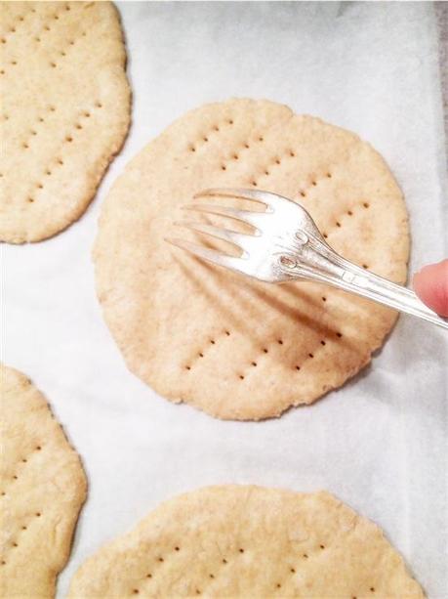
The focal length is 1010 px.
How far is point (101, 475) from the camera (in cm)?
48.0
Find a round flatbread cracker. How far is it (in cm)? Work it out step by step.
Pixel: (234, 311)
Edges: (170, 399), (322, 123)
Apparent size = √((322 - 170)² + (399 - 123)²) = 315 px
True size ≈ 15.2 cm
Depth = focal length × true size / apparent size = 1010 × 15.2 / 315 = 48.7 cm
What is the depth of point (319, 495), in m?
0.465
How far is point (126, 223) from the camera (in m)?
0.496
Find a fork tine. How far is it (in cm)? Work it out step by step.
Pixel: (228, 212)
Edges: (182, 206), (259, 219)
Apparent size = √((259 - 182)² + (219 - 206)²) = 78 px
True size ≈ 3.6 cm
Depth = focal length × true size / apparent size = 1010 × 3.6 / 78 = 46.6 cm
